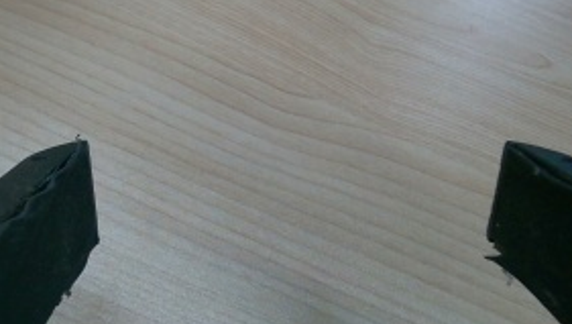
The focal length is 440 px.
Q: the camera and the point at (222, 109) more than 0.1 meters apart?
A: Yep.
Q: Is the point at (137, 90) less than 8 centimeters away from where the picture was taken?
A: Nope.
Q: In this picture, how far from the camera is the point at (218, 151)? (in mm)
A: Somewhere near 150 millimeters.
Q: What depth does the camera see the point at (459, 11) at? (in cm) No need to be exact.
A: 23 centimeters, roughly.
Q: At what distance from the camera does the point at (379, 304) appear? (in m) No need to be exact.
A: Roughly 0.14 meters from the viewpoint.
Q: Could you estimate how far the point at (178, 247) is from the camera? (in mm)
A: It's 130 millimeters away.
